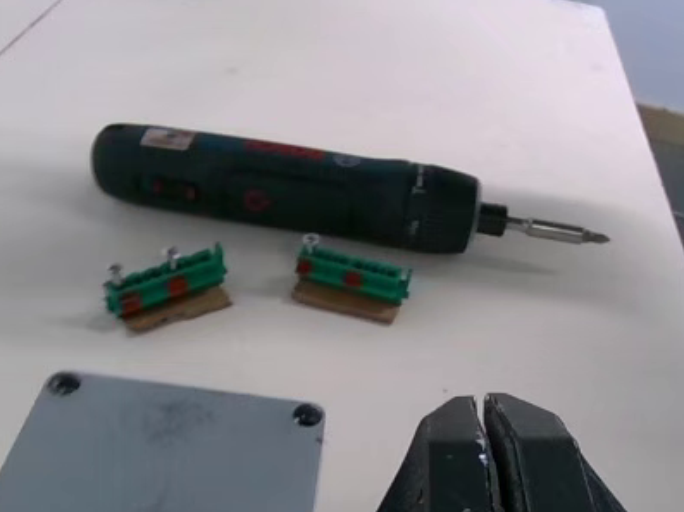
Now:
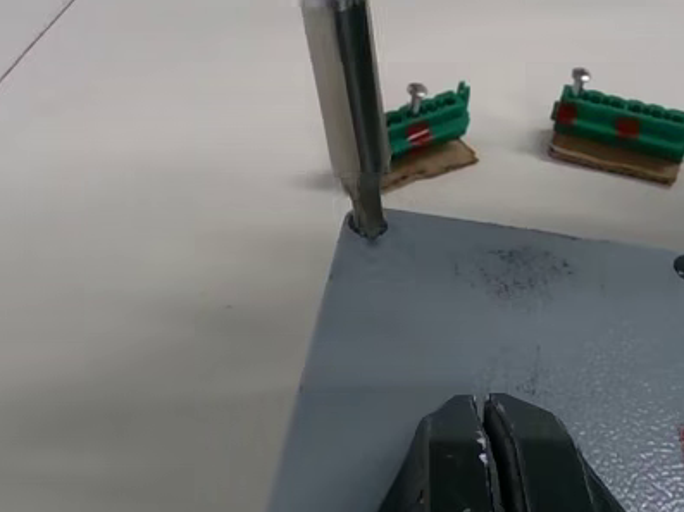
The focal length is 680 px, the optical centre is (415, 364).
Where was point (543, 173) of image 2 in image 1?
[285, 315]
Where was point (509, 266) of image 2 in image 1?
[165, 420]
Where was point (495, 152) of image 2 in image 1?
[248, 296]
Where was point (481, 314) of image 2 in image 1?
[134, 458]
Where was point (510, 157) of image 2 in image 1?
[260, 301]
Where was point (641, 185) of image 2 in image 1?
[365, 324]
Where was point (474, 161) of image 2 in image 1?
[229, 304]
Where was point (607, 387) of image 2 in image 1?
[214, 509]
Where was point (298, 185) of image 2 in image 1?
[74, 324]
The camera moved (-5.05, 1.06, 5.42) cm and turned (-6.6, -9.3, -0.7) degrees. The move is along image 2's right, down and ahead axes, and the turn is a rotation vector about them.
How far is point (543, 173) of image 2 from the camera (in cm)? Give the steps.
In image 1: (285, 315)
Lens distortion: small
With the camera's turn undone = (285, 315) rotated by (6.6, 9.3, 0.7) degrees = (397, 236)
Parallax in x = 397 - 543 = -146 px
Pixels from centre = 397 - 415 = -18 px
Depth = (focal length × move right - pixels from centre × move ahead) / parallax = (680 × (-5.05) - (-18) × 5.42) / (-146) = (-3434 - (-97.56)) / (-146) = -3336.44 / (-146) = 22.9 cm
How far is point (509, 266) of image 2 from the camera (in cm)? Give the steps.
In image 1: (165, 420)
Lens distortion: small
With the camera's turn undone = (165, 420) rotated by (6.6, 9.3, 0.7) degrees = (285, 338)
Parallax in x = 285 - 509 = -224 px
Pixels from centre = 285 - 415 = -130 px
Depth = (focal length × move right - pixels from centre × move ahead) / parallax = (680 × (-5.05) - (-130) × 5.42) / (-224) = (-3434 - (-704.6)) / (-224) = -2729.4 / (-224) = 12.2 cm
